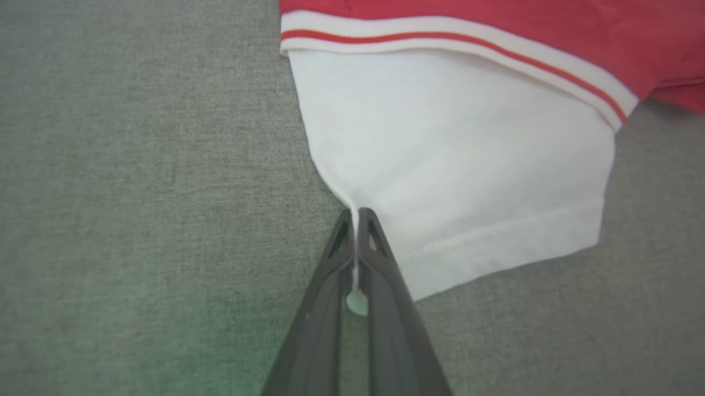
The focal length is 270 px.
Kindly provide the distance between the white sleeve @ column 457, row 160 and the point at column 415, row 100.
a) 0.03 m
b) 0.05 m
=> a) 0.03 m
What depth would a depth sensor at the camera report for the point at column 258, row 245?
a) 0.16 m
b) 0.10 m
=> b) 0.10 m
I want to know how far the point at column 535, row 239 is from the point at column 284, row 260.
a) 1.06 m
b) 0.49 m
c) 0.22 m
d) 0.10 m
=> d) 0.10 m
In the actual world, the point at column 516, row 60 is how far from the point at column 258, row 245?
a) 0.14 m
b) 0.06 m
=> a) 0.14 m
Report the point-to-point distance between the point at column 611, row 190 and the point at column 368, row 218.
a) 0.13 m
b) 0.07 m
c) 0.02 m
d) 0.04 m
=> a) 0.13 m
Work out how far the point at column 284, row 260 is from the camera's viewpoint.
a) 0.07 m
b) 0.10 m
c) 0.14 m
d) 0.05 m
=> b) 0.10 m
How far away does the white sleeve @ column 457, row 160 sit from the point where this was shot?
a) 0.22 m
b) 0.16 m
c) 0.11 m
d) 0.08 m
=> c) 0.11 m
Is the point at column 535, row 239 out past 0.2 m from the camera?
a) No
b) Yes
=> a) No
